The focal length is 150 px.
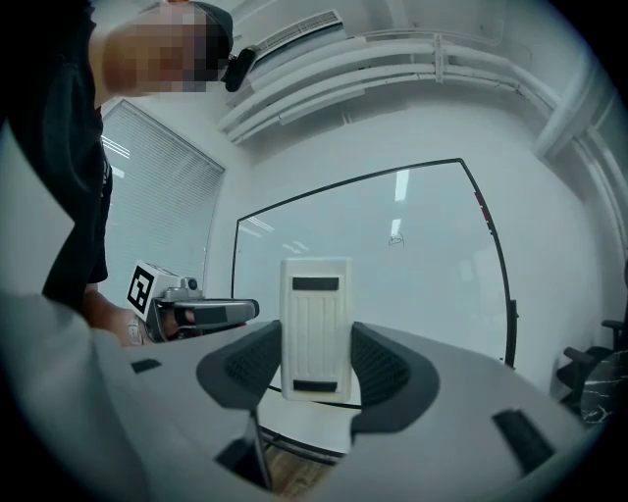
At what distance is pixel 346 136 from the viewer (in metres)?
1.084

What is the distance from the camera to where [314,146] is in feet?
3.944

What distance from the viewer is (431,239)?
43.1 centimetres

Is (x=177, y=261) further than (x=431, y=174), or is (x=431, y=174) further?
(x=177, y=261)

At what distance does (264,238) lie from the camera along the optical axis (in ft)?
2.436

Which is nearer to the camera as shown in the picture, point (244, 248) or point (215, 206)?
point (244, 248)

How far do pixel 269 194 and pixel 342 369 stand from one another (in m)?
1.404

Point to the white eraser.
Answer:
(317, 329)

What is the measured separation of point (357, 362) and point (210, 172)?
61.92 inches

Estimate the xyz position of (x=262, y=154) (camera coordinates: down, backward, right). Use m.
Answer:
(-1.115, -1.516, -0.615)

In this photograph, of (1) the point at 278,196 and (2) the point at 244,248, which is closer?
(2) the point at 244,248

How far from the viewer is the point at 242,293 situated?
727 millimetres

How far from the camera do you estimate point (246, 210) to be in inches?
54.35

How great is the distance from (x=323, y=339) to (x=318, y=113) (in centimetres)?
195.5

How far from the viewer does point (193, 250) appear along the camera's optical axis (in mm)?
920

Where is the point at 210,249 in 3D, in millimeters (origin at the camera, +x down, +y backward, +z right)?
(2, -1032, -825)

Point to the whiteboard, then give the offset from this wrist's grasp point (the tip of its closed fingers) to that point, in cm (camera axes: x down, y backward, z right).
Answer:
(413, 293), offset (9.2, -31.5, 32.9)

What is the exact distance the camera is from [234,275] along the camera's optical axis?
2.593 ft

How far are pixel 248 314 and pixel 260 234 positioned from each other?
2.116ft
